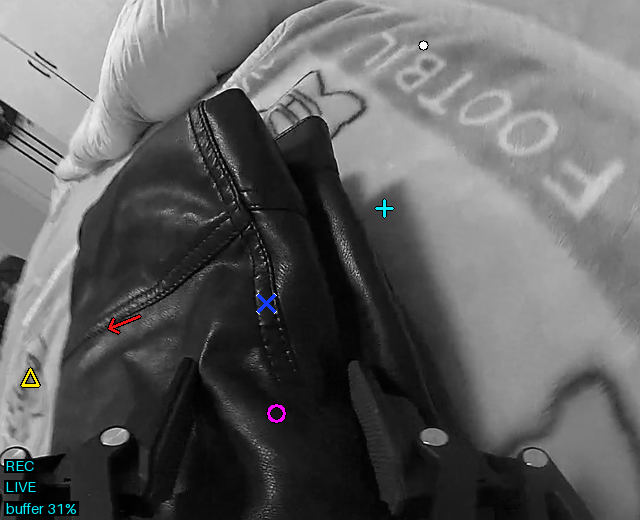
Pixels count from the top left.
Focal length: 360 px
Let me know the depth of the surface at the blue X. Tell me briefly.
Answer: Its depth is about 4.7 inches.
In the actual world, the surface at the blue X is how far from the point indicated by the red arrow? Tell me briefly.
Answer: Estimated: 3.5 inches.
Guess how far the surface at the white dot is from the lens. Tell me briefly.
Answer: That's 10.6 inches.
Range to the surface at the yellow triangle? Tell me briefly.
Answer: Around 18.3 inches.
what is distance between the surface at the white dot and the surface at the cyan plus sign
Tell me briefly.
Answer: Just about 7.0 inches.
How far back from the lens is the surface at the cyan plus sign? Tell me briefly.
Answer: 8.3 inches or so.
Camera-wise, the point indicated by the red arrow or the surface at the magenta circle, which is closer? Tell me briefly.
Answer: Closer: the surface at the magenta circle
